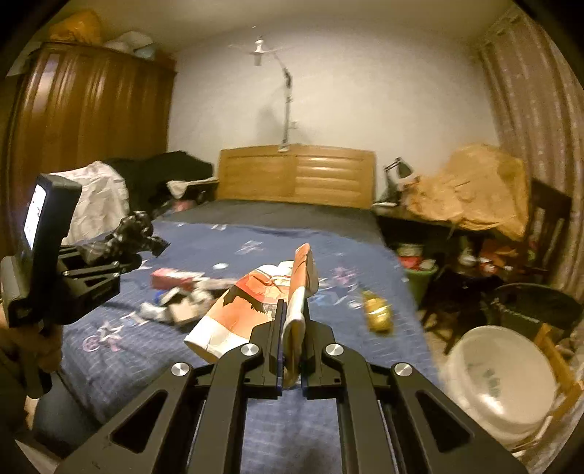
Input: Estimate depth: point (409,206). (Unit: cm)
Output: 151 centimeters
Input: the depth at the orange wrapper at (256,303) (cm)?
Output: 13 centimeters
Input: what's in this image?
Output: A cluttered bedroom seen past black gripper fingers, with a wooden-headboard bed, assorted items on the cover, and furniture along both sides.
Input: Which is nearest the camera out of point (330,182) and the bed at (329,419)?
Output: the bed at (329,419)
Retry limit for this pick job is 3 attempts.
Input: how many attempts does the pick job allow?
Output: It allows 3 attempts.
Input: Checking: how far is point (260,436) from my camera right now (cm)?
Output: 17 centimeters
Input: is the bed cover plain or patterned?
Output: It's patterned, with pale floral-looking motifs on blue.
